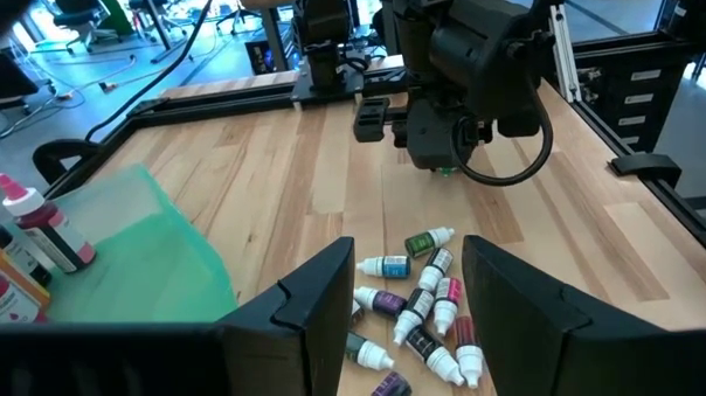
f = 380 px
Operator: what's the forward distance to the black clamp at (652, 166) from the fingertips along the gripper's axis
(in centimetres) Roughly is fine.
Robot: 29 cm
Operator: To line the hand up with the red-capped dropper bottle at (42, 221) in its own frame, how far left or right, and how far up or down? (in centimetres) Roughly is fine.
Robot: 34 cm left / 10 cm down
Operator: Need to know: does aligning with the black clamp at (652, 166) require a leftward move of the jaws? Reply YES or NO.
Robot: NO
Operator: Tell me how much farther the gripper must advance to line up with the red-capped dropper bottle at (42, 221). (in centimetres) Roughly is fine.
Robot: 24 cm
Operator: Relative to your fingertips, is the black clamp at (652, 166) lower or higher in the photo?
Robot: higher
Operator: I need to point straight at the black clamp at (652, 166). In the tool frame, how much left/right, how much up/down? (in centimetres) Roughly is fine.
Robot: 28 cm right / 6 cm down
